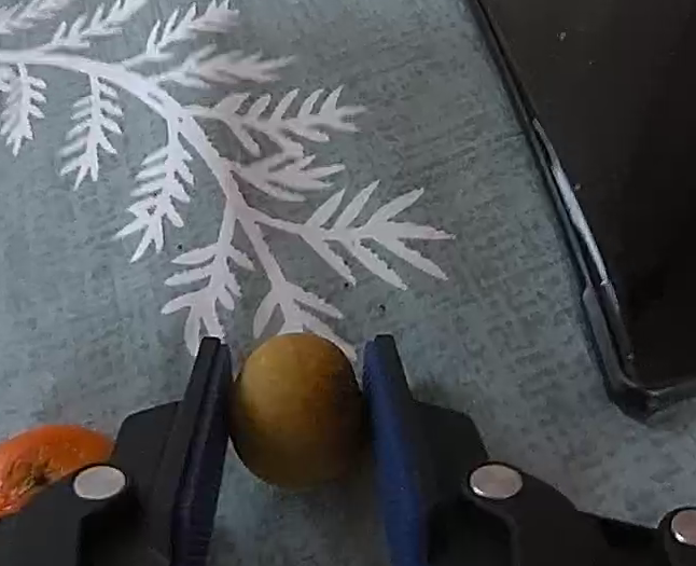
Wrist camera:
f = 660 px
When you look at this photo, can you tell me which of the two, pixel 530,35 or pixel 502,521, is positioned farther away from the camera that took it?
Pixel 530,35
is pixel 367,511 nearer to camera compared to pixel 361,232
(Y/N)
Y
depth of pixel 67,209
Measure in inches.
Approx. 6.8 inches
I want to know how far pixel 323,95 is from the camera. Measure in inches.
Approx. 7.0 inches
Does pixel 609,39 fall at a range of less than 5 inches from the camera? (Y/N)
N
